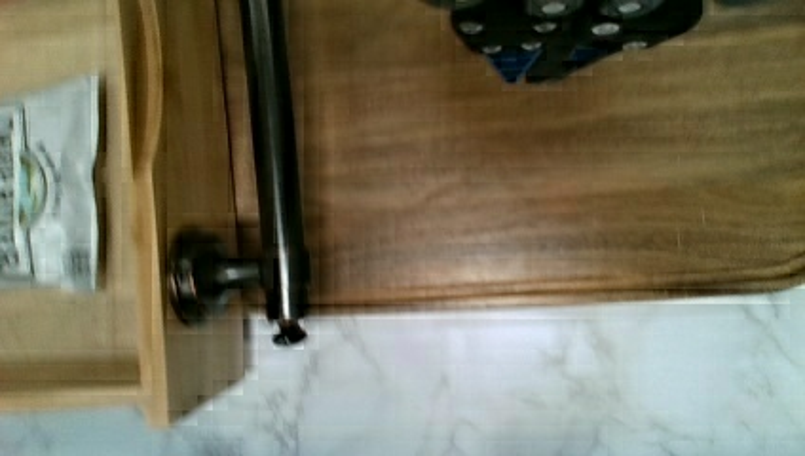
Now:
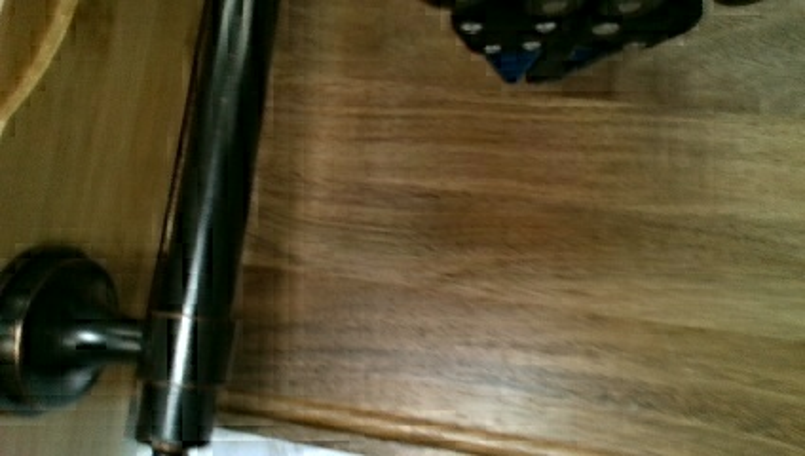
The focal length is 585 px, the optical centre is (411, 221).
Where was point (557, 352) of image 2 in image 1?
[509, 227]
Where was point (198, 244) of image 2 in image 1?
[276, 209]
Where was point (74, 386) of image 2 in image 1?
[221, 305]
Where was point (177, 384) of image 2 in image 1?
[285, 287]
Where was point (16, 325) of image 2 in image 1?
[189, 276]
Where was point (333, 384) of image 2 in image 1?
[370, 278]
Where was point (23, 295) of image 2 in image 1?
[188, 256]
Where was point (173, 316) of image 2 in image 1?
[273, 251]
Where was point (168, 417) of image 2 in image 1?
[284, 304]
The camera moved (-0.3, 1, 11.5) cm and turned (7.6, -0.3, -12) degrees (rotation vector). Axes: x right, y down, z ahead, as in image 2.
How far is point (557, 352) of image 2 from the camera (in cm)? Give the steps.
Match in image 1: (509, 227)
Lens distortion: small
With the camera's turn undone = (509, 227) rotated by (-7.6, 0.3, 12) degrees = (502, 326)
Parallax in x = 502 - 557 = -55 px
Pixels from centre = 502 - 411 = 91 px
Depth = (focal length * move right - pixels from centre * move ahead) / parallax = (585 * (-0.3) - 91 * 11.5) / (-55) = (-175.5 - 1046.5) / (-55) = -1222 / (-55) = 22.2 cm
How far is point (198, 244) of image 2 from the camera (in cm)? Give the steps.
Match in image 1: (276, 209)
Lens distortion: small
With the camera's turn undone = (276, 209) rotated by (-7.6, 0.3, 12) degrees = (276, 259)
Parallax in x = 276 - 198 = 78 px
Pixels from centre = 276 - 411 = -135 px
Depth = (focal length * move right - pixels from centre * move ahead) / parallax = (585 * (-0.3) - (-135) * 11.5) / 78 = (-175.5 - (-1552.5)) / 78 = 1377 / 78 = 17.7 cm
